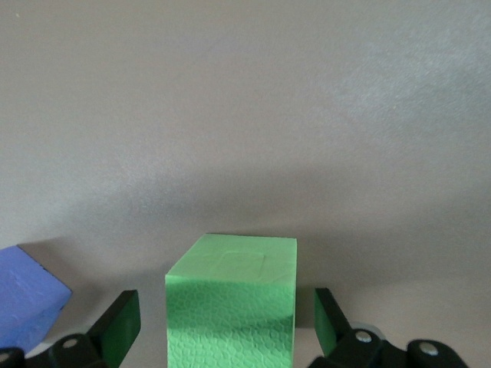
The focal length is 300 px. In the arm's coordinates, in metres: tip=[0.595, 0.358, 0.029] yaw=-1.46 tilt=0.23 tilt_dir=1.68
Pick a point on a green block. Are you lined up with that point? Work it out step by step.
Green block: at (231, 287)
Spot straight below the gripper: (227, 293)
Offset right in the picture ≈ 0.010 m
Offset up in the picture ≈ 0.018 m
Picture right, in the arm's axes = (cos(yaw), sin(yaw)) = (cos(-1.46), sin(-1.46)) = (0.111, -0.994)
Picture up, in the arm's axes = (-sin(yaw), cos(yaw)) = (0.994, 0.111)
Move = offset right × picture right + offset up × picture up = 0.010 × (0.111, -0.994) + 0.018 × (0.994, 0.111) = (0.019, -0.008) m
Target = tip + move = (0.595, 0.358) + (0.019, -0.008) = (0.614, 0.350) m
Distance to move = √(0.019² + (-0.008)²) = 0.021 m
Lined up (within 0.02 m)? 0.021 ≥ 0.02, so no
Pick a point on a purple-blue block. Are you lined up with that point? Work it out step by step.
Purple-blue block: at (33, 295)
Spot straight below the gripper: (227, 293)
Offset right in the picture ≈ -0.142 m
Offset up in the picture ≈ -0.019 m
Picture right, in the arm's axes = (cos(yaw), sin(yaw)) = (cos(-1.46), sin(-1.46)) = (0.111, -0.994)
Picture up, in the arm's axes = (-sin(yaw), cos(yaw)) = (0.994, 0.111)
Move = offset right × picture right + offset up × picture up = -0.142 × (0.111, -0.994) + (-0.019) × (0.994, 0.111) = (-0.035, 0.139) m
Target = tip + move = (0.595, 0.358) + (-0.035, 0.139) = (0.560, 0.497) m
Distance to move = √((-0.035)² + 0.139²) = 0.143 m
Lined up (within 0.02 m)? 0.143 ≥ 0.02, so no
